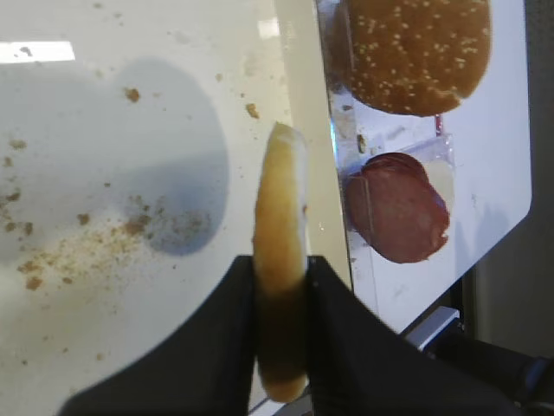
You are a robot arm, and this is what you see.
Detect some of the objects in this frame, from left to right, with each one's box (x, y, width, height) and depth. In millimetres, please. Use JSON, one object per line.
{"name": "white cutting board", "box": [0, 0, 292, 416], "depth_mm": 195}
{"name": "sesame burger bun", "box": [253, 123, 54, 280], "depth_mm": 102}
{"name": "sesame burger bun", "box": [329, 0, 162, 116], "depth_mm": 236}
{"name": "salami slice", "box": [345, 153, 104, 110], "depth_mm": 263}

